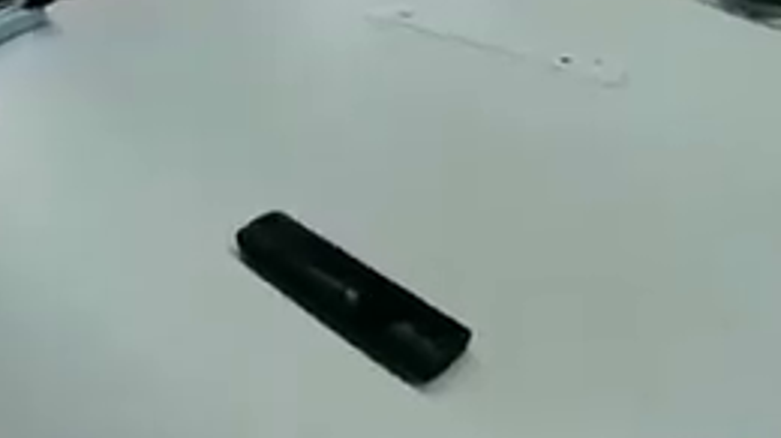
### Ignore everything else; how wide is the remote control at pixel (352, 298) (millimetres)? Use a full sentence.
Measured across, the remote control at pixel (352, 298) comes to 41 millimetres.

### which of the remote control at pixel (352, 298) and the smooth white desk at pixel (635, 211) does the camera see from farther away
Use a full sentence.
Out of the remote control at pixel (352, 298) and the smooth white desk at pixel (635, 211), the one further from the camera is the smooth white desk.

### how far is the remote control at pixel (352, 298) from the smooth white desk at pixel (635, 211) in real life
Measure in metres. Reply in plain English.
Straight-line distance, the smooth white desk at pixel (635, 211) to the remote control at pixel (352, 298): 0.208 metres.

